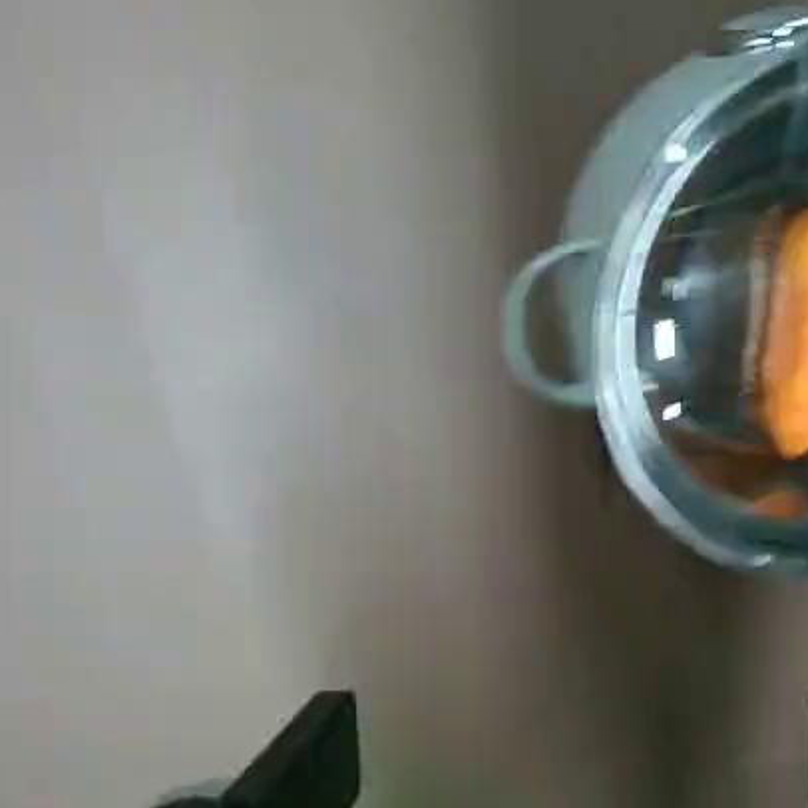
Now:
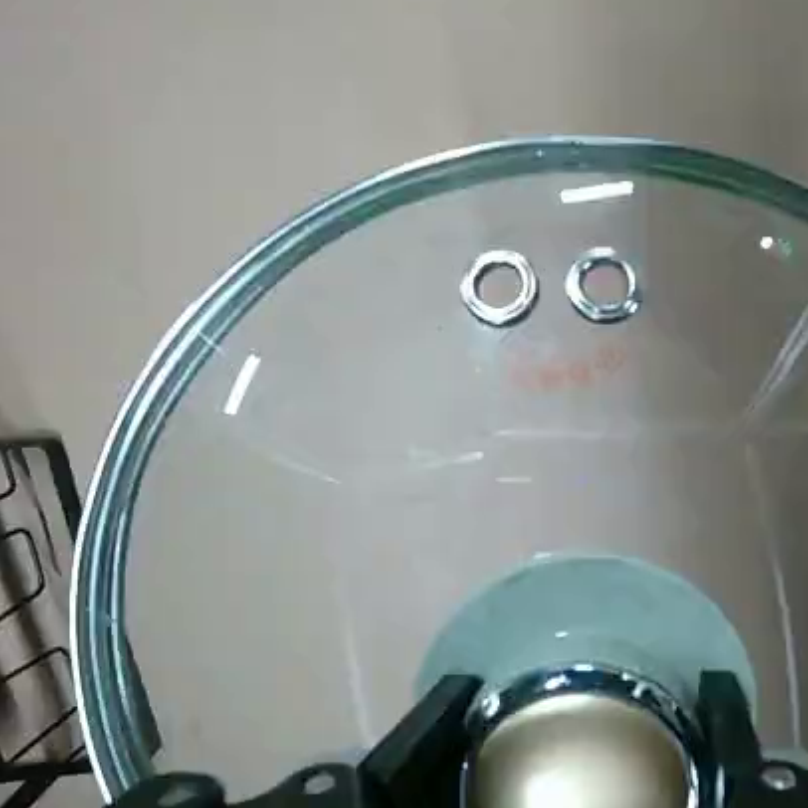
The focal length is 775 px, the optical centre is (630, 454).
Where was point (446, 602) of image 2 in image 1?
out of view
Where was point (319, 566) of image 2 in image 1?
out of view
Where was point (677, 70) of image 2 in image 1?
out of view
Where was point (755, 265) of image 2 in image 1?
out of view
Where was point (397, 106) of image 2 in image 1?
out of view
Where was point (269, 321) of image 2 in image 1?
out of view
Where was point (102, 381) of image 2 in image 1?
out of view
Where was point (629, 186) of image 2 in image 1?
out of view
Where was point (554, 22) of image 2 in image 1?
out of view
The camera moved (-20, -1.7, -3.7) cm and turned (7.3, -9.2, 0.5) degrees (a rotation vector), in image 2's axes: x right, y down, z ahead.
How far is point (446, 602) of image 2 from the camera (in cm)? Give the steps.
Same point in image 1: out of view, so can't triangulate
Estimated depth ≈ 23.7 cm
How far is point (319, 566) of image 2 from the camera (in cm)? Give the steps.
Same point in image 1: out of view, so can't triangulate
Estimated depth ≈ 23.8 cm
